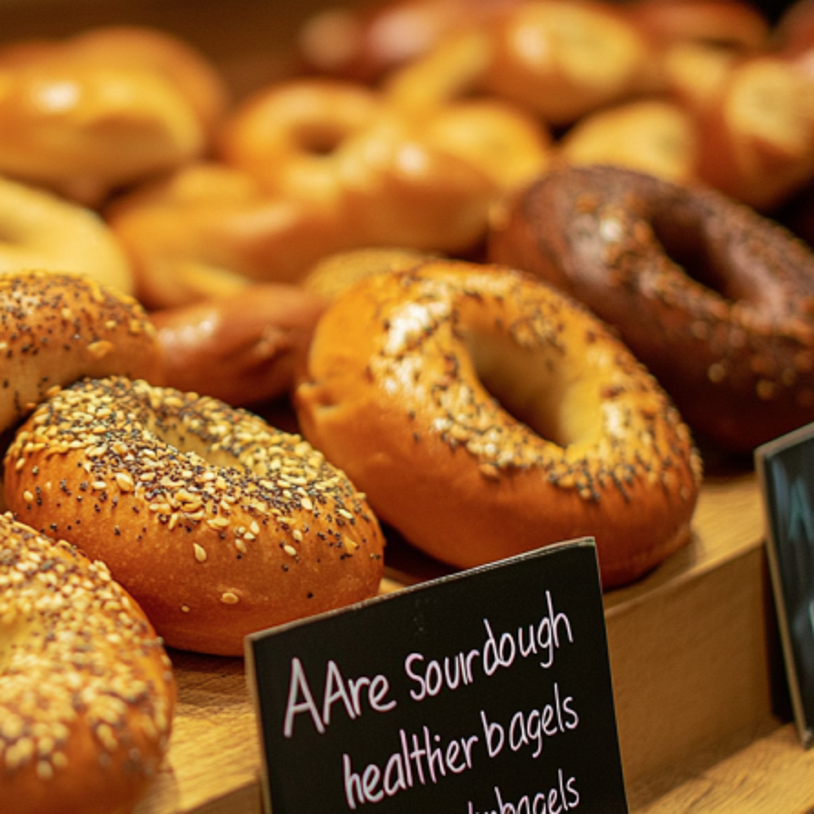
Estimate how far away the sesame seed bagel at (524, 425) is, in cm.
69.1
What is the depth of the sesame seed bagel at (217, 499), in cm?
61.7
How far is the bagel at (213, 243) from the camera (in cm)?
83.4
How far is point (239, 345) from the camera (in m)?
0.74
